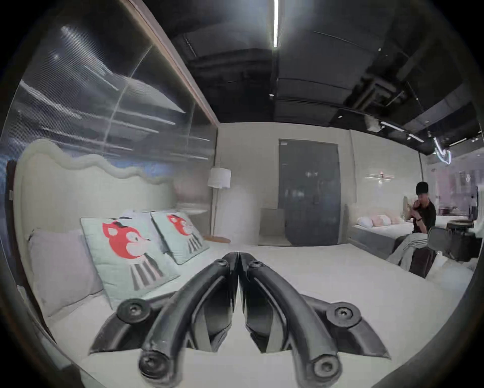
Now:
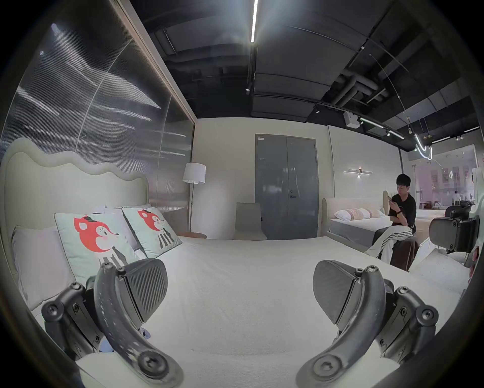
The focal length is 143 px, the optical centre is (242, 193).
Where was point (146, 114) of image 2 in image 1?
[170, 119]
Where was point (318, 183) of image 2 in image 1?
[341, 189]
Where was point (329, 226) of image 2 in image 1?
[350, 232]
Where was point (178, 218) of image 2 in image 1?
[202, 221]
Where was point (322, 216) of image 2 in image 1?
[343, 222]
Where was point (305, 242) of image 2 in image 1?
[330, 249]
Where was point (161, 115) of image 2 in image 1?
[186, 119]
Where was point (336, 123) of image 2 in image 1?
[358, 127]
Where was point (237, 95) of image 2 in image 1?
[259, 100]
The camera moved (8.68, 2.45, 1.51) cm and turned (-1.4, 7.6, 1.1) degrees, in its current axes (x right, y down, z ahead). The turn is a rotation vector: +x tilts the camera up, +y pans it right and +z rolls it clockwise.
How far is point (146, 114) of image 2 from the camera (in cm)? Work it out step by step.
In image 1: (170, 119)
Lens distortion: too large to triangulate
Depth ≈ 129.8 cm
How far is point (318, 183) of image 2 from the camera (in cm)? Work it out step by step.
In image 1: (341, 189)
Lens distortion: too large to triangulate
Depth ≈ 296.7 cm
